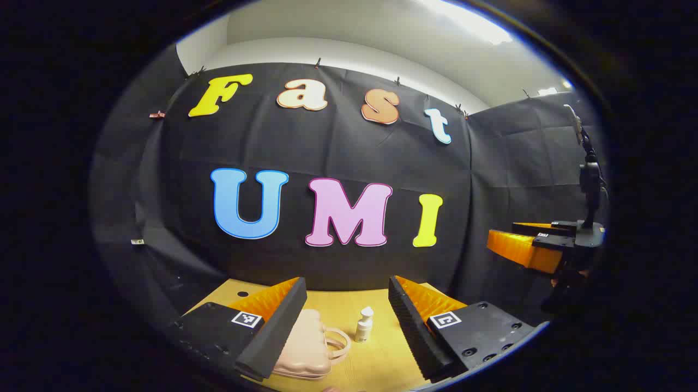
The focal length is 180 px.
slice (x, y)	can't see any slice
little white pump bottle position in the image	364,325
